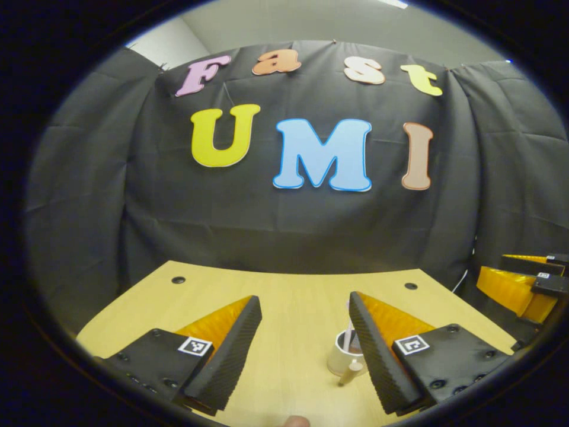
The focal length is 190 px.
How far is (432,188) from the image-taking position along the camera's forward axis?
642 millimetres

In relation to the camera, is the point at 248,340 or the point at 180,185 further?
the point at 180,185

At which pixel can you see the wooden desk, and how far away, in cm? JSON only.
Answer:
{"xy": [294, 331], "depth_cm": 41.7}

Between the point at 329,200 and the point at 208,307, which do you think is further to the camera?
the point at 329,200

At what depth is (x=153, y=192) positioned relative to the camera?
0.769m

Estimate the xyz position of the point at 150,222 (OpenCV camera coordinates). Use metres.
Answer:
(-0.699, 0.043, 0.800)

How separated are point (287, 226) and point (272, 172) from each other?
0.797 ft

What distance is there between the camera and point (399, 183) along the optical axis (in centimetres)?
66.1

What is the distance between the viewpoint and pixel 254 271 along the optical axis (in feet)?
2.575

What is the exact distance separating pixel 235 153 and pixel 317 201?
1.275ft

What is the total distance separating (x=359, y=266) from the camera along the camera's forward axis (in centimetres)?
74.0

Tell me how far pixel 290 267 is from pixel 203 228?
16.53 inches

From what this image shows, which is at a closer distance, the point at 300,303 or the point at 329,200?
the point at 300,303

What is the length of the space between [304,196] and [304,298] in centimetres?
42.1

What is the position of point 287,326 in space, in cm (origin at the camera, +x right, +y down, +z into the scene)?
(-0.1, 35.5, 44.0)

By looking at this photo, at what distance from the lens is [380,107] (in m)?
0.606

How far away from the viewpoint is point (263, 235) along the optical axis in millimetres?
752

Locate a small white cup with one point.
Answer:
(338,357)

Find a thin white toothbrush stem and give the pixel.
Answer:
[348, 335]

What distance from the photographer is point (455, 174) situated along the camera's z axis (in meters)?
0.608
